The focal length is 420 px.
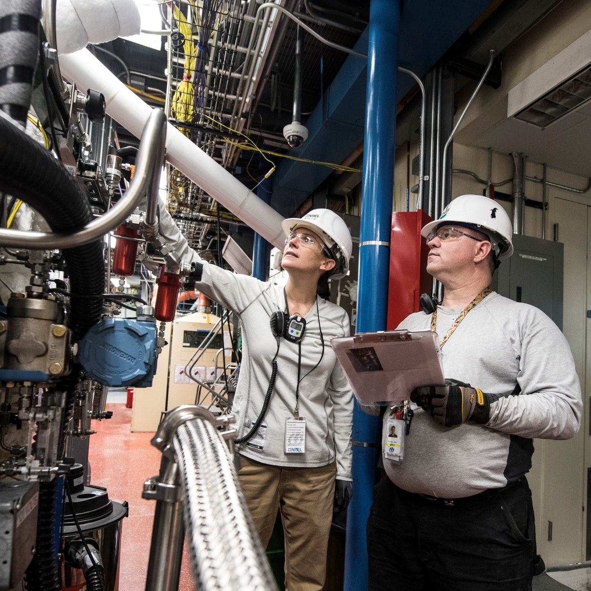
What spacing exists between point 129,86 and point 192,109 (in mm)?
754

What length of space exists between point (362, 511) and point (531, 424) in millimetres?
904

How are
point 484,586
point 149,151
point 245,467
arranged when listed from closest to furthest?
point 149,151 → point 484,586 → point 245,467

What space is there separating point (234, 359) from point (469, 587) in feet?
11.9

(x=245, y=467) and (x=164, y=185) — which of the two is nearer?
(x=245, y=467)

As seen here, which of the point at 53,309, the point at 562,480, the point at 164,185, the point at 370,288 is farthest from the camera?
the point at 164,185

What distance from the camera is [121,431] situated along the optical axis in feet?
19.2

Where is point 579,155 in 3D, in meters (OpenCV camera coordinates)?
(1.84, -0.91, 2.75)

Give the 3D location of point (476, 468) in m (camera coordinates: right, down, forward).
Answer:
(0.49, 0.47, 1.14)

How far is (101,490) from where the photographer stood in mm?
1639

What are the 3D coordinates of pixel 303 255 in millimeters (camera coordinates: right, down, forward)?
(33, -161, 1712)

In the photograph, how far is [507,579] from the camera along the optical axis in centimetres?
111

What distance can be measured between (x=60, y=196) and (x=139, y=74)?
128 inches

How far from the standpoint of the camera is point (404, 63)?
2.19 metres

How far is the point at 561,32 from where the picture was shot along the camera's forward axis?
6.79ft

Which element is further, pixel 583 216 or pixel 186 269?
pixel 583 216

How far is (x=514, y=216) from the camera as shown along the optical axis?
2.73 metres

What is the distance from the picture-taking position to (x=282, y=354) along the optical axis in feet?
5.14

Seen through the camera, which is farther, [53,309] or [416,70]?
[416,70]

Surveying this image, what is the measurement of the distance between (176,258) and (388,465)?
0.90m

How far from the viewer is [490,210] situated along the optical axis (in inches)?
57.6

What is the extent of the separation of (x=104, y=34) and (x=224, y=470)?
153cm

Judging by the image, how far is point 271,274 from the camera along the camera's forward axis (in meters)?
3.52
